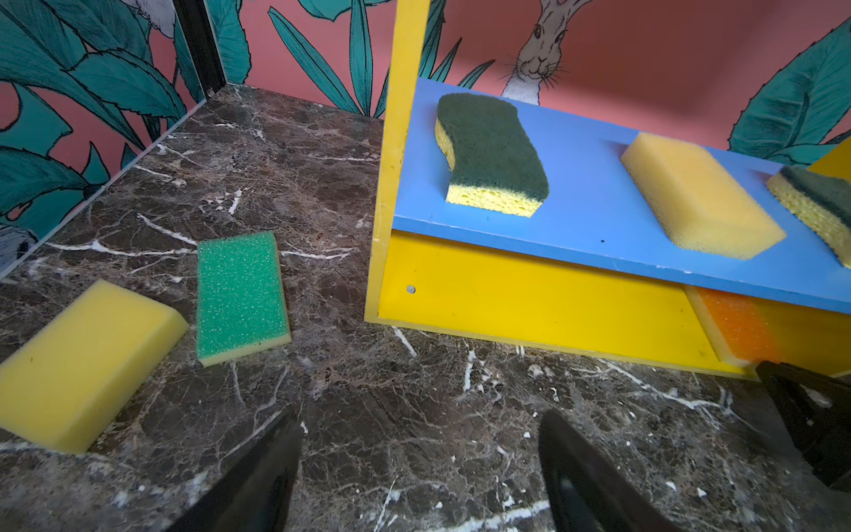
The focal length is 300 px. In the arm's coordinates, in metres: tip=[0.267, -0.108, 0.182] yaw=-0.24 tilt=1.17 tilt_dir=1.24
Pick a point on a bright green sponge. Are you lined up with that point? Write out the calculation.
Bright green sponge: pixel (243, 324)
Where the gripper would land if lowered straight down: (364, 485)
Error right in the image ~ -0.115 m
Error up in the image ~ 0.104 m
Image right, in the arm's axes = (cos(yaw), sin(yaw)) = (cos(-0.24), sin(-0.24)) = (0.971, -0.238)
Image up, in the arm's axes = (-sin(yaw), cos(yaw)) = (0.238, 0.971)
Move = error right * image right + error up * image up = -0.115 * (0.971, -0.238) + 0.104 * (0.238, 0.971) = (-0.087, 0.128) m
New position = tip + move = (0.267, -0.108) + (-0.087, 0.128) = (0.180, 0.020) m
Distance to move = sqrt((-0.087)**2 + 0.128**2) = 0.155 m
Lined up (within 0.02 m)? 0.155 >= 0.02, so no
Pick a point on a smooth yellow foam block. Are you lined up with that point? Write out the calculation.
Smooth yellow foam block: pixel (72, 377)
Where the gripper would land if lowered straight down: (364, 485)
Error right in the image ~ -0.206 m
Error up in the image ~ 0.052 m
Image right, in the arm's axes = (cos(yaw), sin(yaw)) = (cos(-0.24), sin(-0.24)) = (0.971, -0.238)
Image up, in the arm's axes = (-sin(yaw), cos(yaw)) = (0.238, 0.971)
Move = error right * image right + error up * image up = -0.206 * (0.971, -0.238) + 0.052 * (0.238, 0.971) = (-0.188, 0.100) m
New position = tip + move = (0.267, -0.108) + (-0.188, 0.100) = (0.079, -0.008) m
Distance to move = sqrt((-0.188)**2 + 0.100**2) = 0.213 m
Lined up (within 0.02 m)? 0.213 >= 0.02, so no
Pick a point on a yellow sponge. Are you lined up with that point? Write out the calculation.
Yellow sponge: pixel (710, 217)
Where the gripper would land if lowered straight down: (364, 485)
Error right in the image ~ 0.211 m
Error up in the image ~ 0.129 m
Image right, in the arm's axes = (cos(yaw), sin(yaw)) = (cos(-0.24), sin(-0.24)) = (0.971, -0.238)
Image up, in the arm's axes = (-sin(yaw), cos(yaw)) = (0.238, 0.971)
Move = error right * image right + error up * image up = 0.211 * (0.971, -0.238) + 0.129 * (0.238, 0.971) = (0.236, 0.075) m
New position = tip + move = (0.267, -0.108) + (0.236, 0.075) = (0.503, -0.033) m
Distance to move = sqrt(0.236**2 + 0.075**2) = 0.248 m
Lined up (within 0.02 m)? 0.248 >= 0.02, so no
